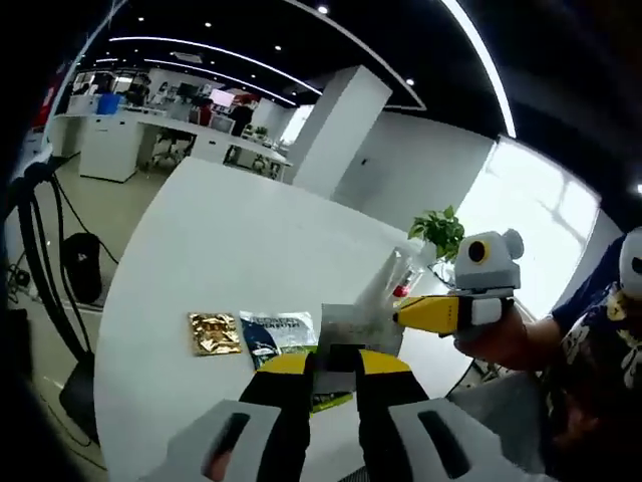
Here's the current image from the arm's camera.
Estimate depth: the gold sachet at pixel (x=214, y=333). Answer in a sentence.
The estimated depth of the gold sachet at pixel (x=214, y=333) from the camera is 0.223 m.
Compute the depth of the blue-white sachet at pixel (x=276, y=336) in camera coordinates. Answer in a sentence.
The z-distance from the camera to the blue-white sachet at pixel (x=276, y=336) is 0.272 m.
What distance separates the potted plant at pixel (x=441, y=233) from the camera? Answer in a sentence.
The estimated depth of the potted plant at pixel (x=441, y=233) from the camera is 1.132 m.
